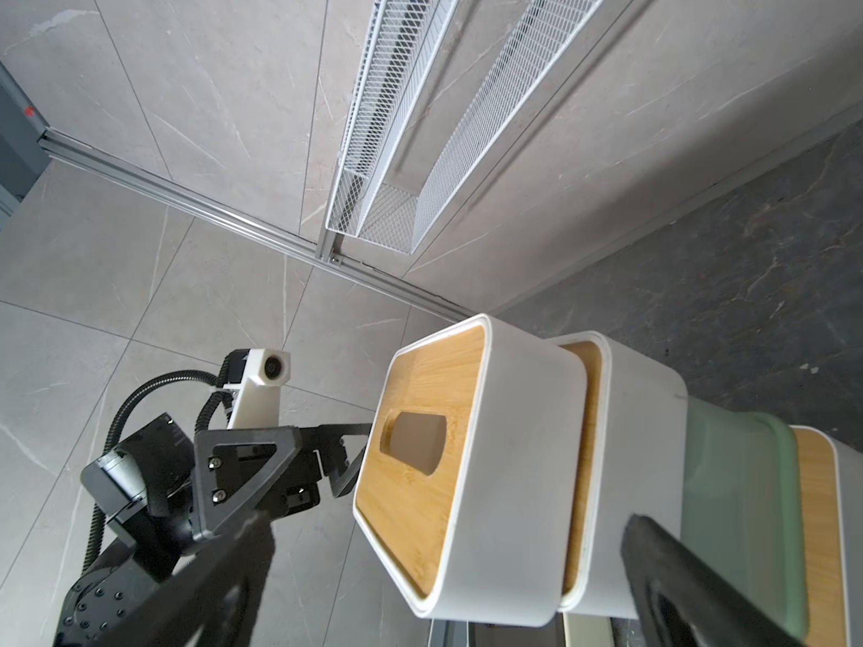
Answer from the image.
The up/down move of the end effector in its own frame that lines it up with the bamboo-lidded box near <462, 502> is 3.4 centimetres down.
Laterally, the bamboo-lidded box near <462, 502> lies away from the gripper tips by 0.3 centimetres to the right.
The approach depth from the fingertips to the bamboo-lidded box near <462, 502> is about 3.6 centimetres.
